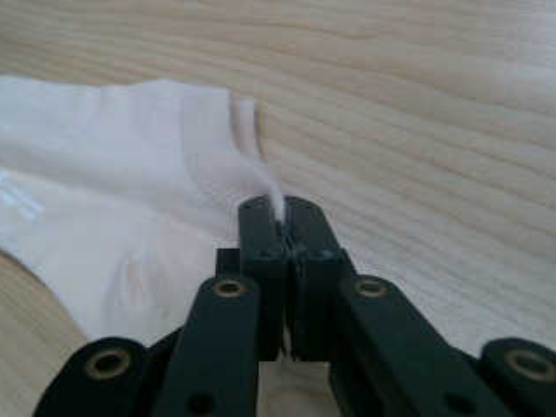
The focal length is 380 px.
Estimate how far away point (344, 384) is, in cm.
7.0
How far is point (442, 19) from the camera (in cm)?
14.0
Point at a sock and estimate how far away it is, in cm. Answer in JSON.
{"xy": [99, 178], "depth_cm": 12.7}
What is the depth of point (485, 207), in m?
0.106
